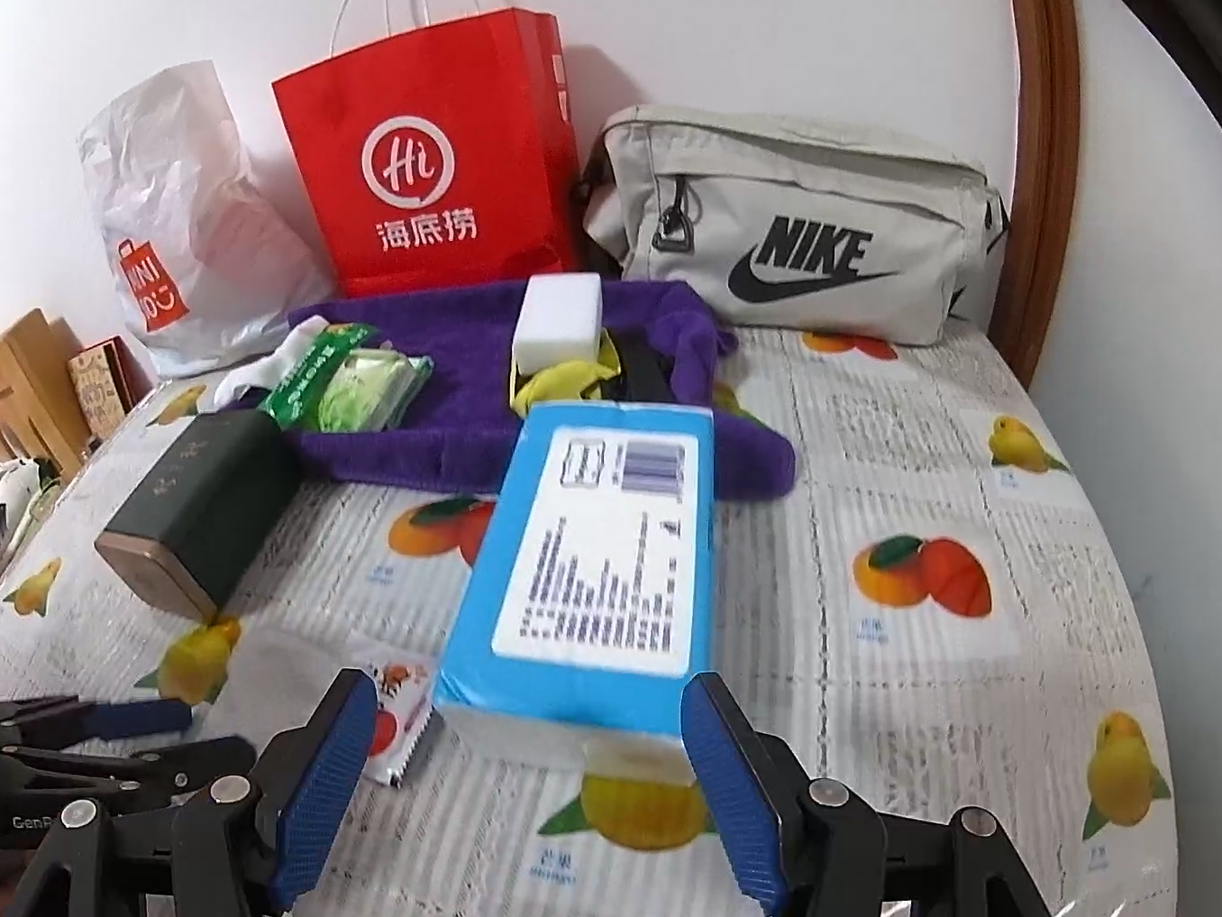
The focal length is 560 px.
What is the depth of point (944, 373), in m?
0.338
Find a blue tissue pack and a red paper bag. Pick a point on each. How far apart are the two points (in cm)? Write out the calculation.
Blue tissue pack: at (596, 545), depth ~ 20.1 cm
Red paper bag: at (427, 166), depth ~ 37.6 cm
Offset across the image ~ 32.3 cm
Depth offset = 37.6 - 20.1 = 17.5 cm
Distance = sqrt(offset across the image**2 + depth offset**2) = sqrt(32.3**2 + 17.5**2) = 36.7 cm
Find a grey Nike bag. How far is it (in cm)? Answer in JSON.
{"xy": [798, 229], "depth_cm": 33.2}
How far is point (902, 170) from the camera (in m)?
0.289
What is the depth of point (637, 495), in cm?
21.3
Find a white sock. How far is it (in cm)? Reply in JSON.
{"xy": [247, 373], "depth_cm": 36.7}
